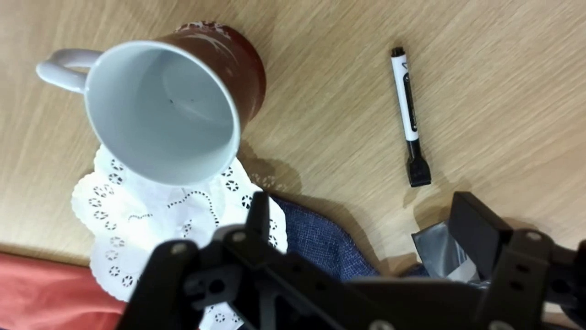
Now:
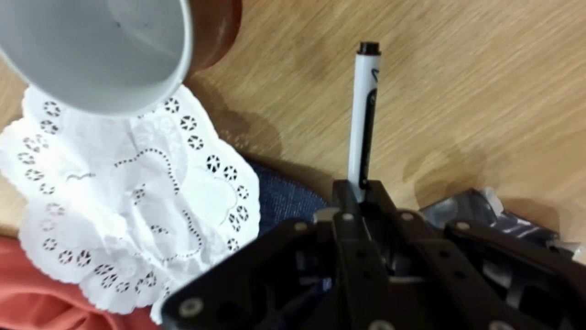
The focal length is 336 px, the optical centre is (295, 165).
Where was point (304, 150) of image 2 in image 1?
[320, 186]
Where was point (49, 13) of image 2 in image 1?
[131, 110]
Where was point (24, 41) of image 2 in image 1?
[119, 135]
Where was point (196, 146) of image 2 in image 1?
[232, 189]
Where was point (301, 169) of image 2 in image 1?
[319, 201]
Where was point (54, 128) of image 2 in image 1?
[119, 179]
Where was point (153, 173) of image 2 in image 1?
[197, 210]
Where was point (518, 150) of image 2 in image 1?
[497, 178]
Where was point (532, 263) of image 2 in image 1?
on the gripper
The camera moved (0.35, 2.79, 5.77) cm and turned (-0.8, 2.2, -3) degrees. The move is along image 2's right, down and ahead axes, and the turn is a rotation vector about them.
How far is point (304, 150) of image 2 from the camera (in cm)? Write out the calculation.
Same point in image 1: (320, 186)
Lens distortion: small
Without the rotation = (320, 186) rotated by (0.8, -2.2, 3) degrees = (306, 182)
Disparity in y = 182 - 150 = 32 px
Pixels from centre = 182 - 165 = 17 px
Depth = (focal length · move down - pixels from centre · move ahead) / disparity = (336 · 2.79 - 17 · 5.77) / 32 = (937.44 - 98.09) / 32 = 839.35 / 32 = 26.2 cm
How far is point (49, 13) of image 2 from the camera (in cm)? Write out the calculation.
Same point in image 1: (131, 110)
Lens distortion: small
Without the rotation = (131, 110) rotated by (0.8, -2.2, 3) degrees = (118, 95)
Disparity in y = 95 - 13 = 82 px
Pixels from centre = 95 - 165 = -70 px
Depth = (focal length · move down - pixels from centre · move ahead) / disparity = (336 · 2.79 - (-70) · 5.77) / 82 = (937.44 - (-403.9)) / 82 = 1341.34 / 82 = 16.4 cm
